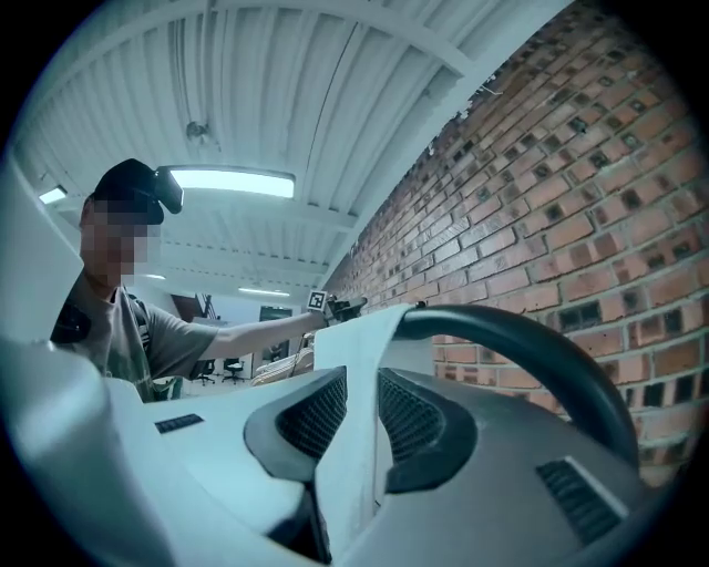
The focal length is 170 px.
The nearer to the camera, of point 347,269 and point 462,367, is point 462,367.
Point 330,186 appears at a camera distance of 4.9 ft.
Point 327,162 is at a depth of 4.1 ft.
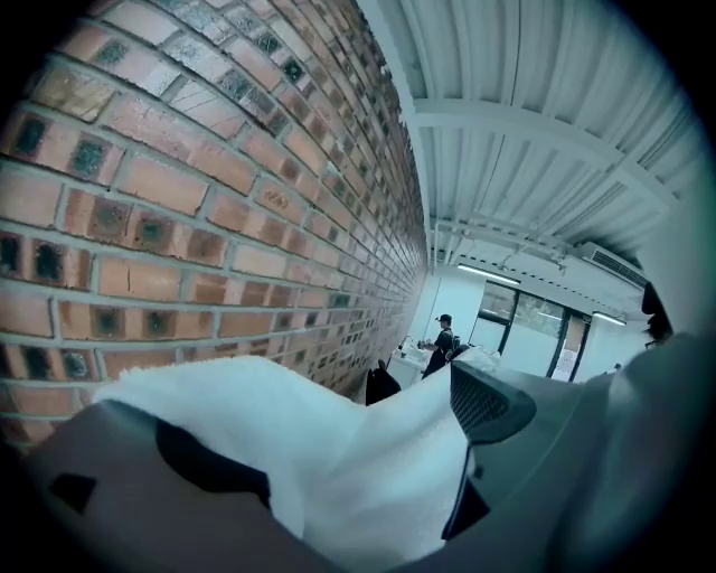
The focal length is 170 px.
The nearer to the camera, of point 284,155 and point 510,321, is point 284,155.
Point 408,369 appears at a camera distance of 6.9 ft.
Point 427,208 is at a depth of 5.6 ft.
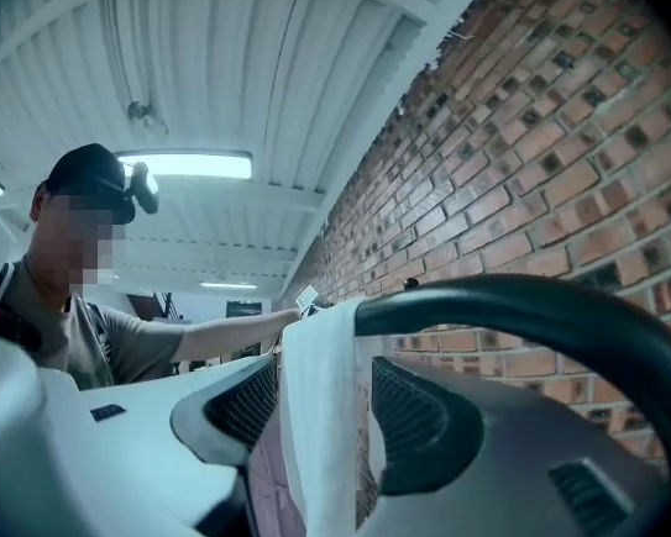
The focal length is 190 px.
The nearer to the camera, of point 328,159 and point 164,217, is point 328,159.
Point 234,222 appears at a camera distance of 7.3 ft.
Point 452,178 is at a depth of 1.5 ft.
